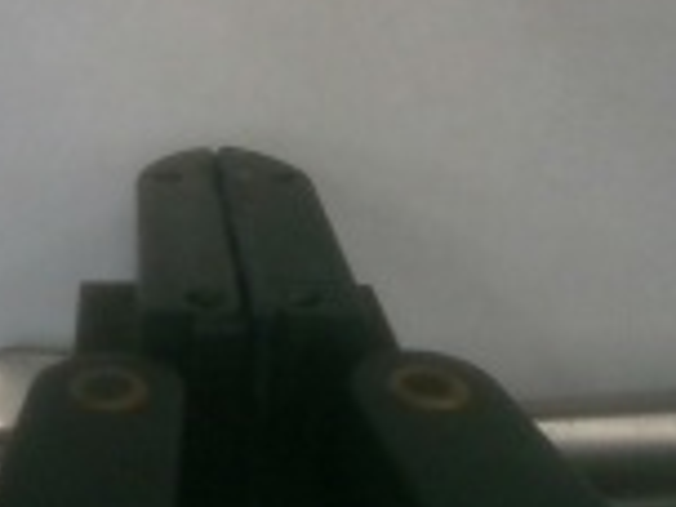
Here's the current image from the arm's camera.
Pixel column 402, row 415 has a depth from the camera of 3 in.
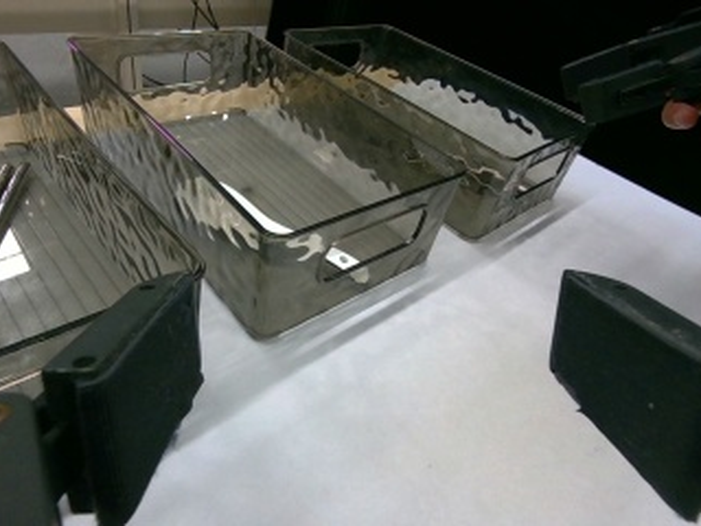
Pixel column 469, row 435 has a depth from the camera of 10 in.
